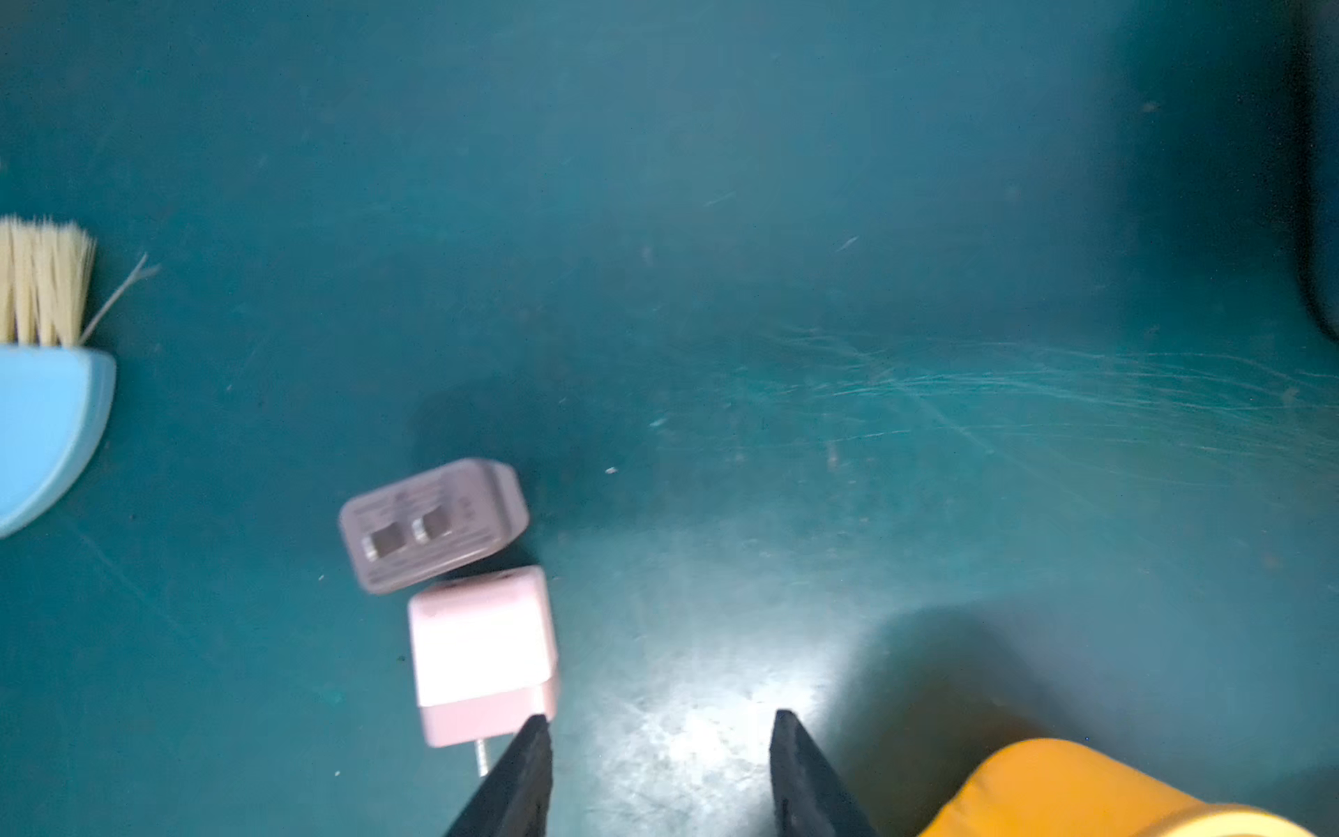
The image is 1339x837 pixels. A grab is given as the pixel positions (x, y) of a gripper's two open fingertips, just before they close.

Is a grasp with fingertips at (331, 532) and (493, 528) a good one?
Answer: No

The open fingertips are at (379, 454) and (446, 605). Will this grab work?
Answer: Yes

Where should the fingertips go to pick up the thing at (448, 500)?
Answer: [[436, 436], [485, 583]]

